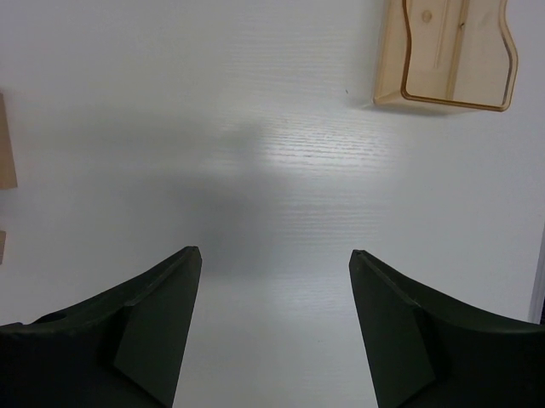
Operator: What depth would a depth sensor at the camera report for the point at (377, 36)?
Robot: The point at (377, 36) lies at roughly 27.7 cm from the camera.
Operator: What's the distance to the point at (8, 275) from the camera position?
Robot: The point at (8, 275) appears at a camera distance of 28.3 cm.
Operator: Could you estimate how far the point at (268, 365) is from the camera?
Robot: The distance from the camera to the point at (268, 365) is 31.9 cm.
